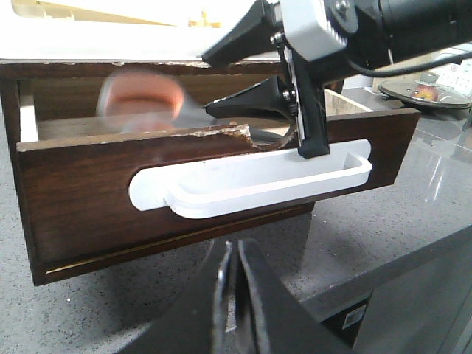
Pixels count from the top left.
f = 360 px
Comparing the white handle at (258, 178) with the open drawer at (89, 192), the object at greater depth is the white handle.
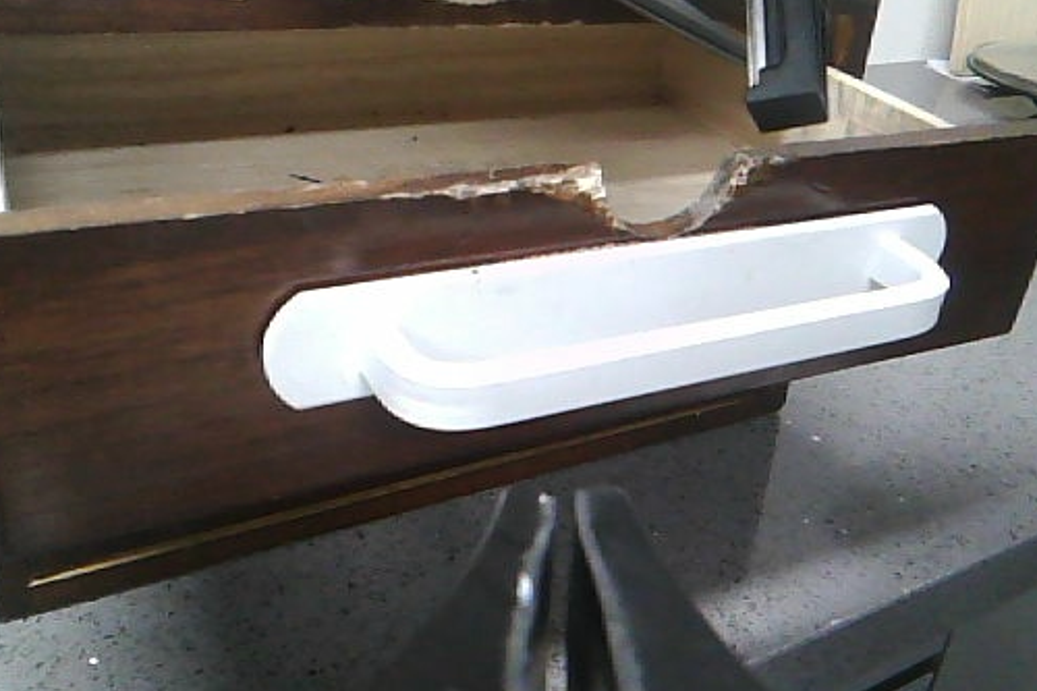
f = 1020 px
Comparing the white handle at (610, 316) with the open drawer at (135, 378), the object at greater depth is the white handle.
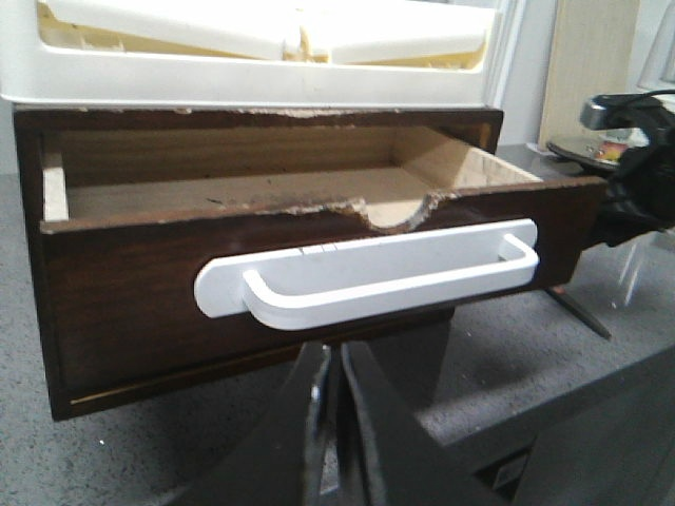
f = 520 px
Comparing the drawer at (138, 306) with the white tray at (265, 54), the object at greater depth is the white tray.
